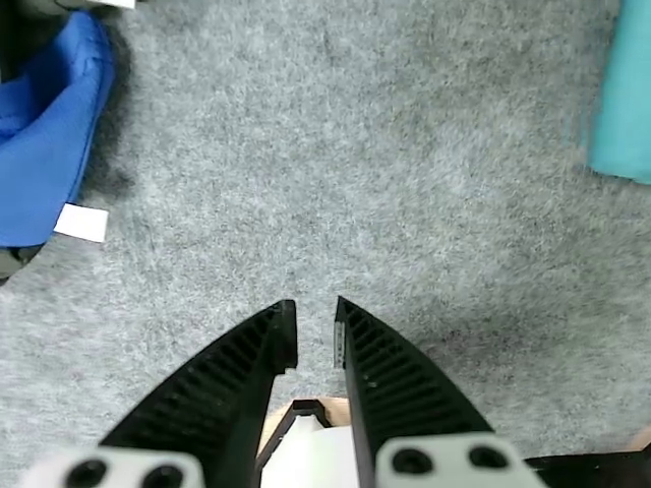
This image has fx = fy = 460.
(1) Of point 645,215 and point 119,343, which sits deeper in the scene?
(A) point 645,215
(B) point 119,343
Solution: B
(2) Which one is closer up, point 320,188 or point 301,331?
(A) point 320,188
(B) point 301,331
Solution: A
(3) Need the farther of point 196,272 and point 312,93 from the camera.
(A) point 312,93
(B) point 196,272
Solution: B
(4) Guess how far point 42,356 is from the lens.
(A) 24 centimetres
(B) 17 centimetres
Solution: A
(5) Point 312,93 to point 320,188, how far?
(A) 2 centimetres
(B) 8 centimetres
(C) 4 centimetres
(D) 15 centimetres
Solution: C
